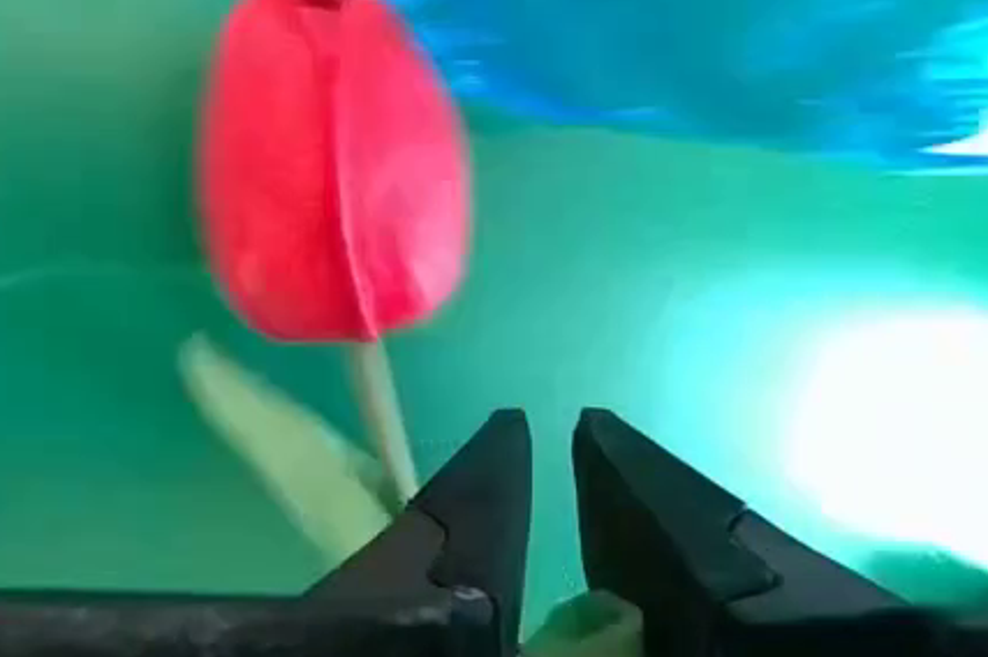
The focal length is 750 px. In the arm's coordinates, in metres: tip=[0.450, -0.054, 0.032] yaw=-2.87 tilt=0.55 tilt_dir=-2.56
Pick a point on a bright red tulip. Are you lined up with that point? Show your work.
Bright red tulip: at (329, 158)
Where the gripper would land: (421, 383)
Offset right in the picture ~ -0.027 m
Offset up in the picture ~ 0.040 m
Picture right, in the arm's axes = (cos(yaw), sin(yaw)) = (cos(-2.87), sin(-2.87)) = (-0.963, -0.268)
Picture up, in the arm's axes = (-sin(yaw), cos(yaw)) = (0.268, -0.963)
Move = offset right * picture right + offset up * picture up = -0.027 * (-0.963, -0.268) + 0.040 * (0.268, -0.963) = (0.037, -0.031) m
New position = tip + move = (0.450, -0.054) + (0.037, -0.031) = (0.487, -0.085) m
Length of the move = sqrt(0.037**2 + (-0.031)**2) = 0.048 m
Lined up (within 0.02 m)? 0.048 >= 0.02, so no
